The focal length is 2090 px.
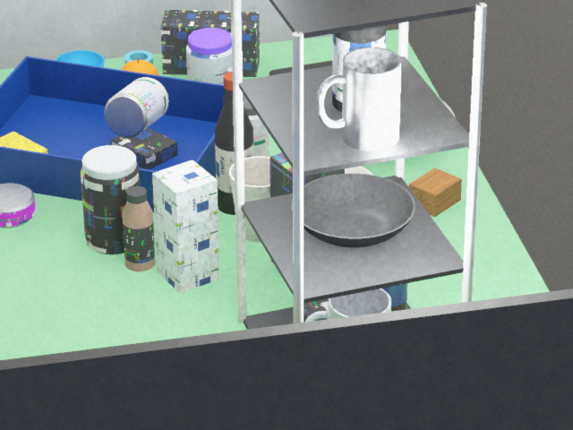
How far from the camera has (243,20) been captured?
3649mm

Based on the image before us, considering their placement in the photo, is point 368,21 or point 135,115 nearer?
point 368,21

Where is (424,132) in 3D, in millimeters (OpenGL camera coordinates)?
(179, 107, -2708)

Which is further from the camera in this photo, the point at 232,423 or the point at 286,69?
the point at 286,69

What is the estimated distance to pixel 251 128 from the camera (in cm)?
322.6

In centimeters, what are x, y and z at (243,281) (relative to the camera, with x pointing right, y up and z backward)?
(-6.2, -9.6, -299.4)

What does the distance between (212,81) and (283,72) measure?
14.9 cm

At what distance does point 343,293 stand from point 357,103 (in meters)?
0.267

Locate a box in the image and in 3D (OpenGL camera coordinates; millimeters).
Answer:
(149, 148), at (-224, 109, -3402)

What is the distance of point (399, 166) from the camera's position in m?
2.980

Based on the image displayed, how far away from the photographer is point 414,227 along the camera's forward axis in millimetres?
2876

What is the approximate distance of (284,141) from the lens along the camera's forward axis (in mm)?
2688

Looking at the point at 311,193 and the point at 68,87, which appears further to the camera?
the point at 68,87

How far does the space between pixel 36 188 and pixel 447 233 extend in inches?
25.97

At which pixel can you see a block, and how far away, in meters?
[437, 191], 3.261 meters

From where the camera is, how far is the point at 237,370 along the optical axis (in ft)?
8.655

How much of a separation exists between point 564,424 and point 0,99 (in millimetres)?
1194

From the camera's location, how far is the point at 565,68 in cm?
513.7

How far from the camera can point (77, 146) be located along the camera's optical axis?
346.2cm
